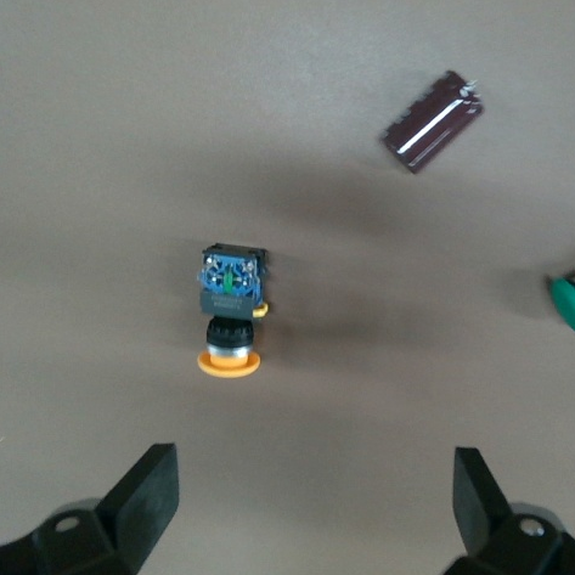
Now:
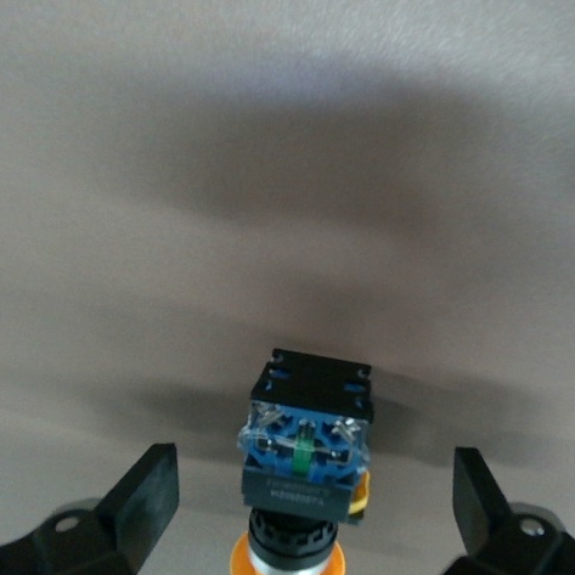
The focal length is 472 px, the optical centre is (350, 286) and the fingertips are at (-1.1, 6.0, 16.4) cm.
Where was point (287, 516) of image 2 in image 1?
[223, 318]
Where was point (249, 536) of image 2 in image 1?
[207, 338]
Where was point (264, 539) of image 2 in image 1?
[213, 333]
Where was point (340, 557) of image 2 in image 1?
[257, 356]
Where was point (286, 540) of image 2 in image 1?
[223, 332]
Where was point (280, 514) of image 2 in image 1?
[220, 318]
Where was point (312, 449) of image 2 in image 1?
[232, 279]
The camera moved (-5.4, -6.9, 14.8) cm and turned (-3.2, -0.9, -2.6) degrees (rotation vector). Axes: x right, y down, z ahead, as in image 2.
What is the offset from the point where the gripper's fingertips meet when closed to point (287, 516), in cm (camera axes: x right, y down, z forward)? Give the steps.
In image 1: (223, 318)
Lens distortion: small
Without the rotation = (223, 318) rotated by (3.2, 0.9, 2.6) degrees = (230, 286)
Shift in y = 286 - 516 = -230 px
Pixels from centre = 286 - 286 = 0 px
Depth = (focal length × move down - pixels from centre × move ahead) / shift = (472 × (-6.9) - 0 × 14.8) / (-230) = (-3256.8 - 0) / (-230) = -3256.8 / (-230) = 14.2 cm
Right of the camera = (x - centre x) × depth / focal length = (287 - 350) × 14.2 / 472 = -1.9 cm
Down from the camera = (y - centre y) × depth / focal length = (516 - 286) × 14.2 / 472 = 6.9 cm
Offset = (right, down, depth) - fingertips = (-1.9, 6.9, 14.2) - (-1.1, 6.0, 16.4) = (-0.8, 0.9, -2.2) cm
Between the fingers? yes
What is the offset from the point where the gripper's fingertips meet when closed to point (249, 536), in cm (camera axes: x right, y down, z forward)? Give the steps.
In image 1: (207, 338)
Lens distortion: small
Without the rotation = (207, 338) rotated by (3.2, 0.9, 2.6) degrees = (214, 305)
Shift in y = 305 - 536 = -231 px
Pixels from centre = 305 - 286 = 19 px
Depth = (focal length × move down - pixels from centre × move ahead) / shift = (472 × (-6.9) - 19 × 14.8) / (-231) = (-3256.8 - 281.2) / (-231) = -3538 / (-231) = 15.3 cm
Right of the camera = (x - centre x) × depth / focal length = (249 - 350) × 15.3 / 472 = -3.3 cm
Down from the camera = (y - centre y) × depth / focal length = (536 - 286) × 15.3 / 472 = 8.1 cm
Offset = (right, down, depth) - fingertips = (-3.3, 8.1, 15.3) - (-1.1, 6.0, 16.4) = (-2.2, 2.1, -1.1) cm
Between the fingers? no
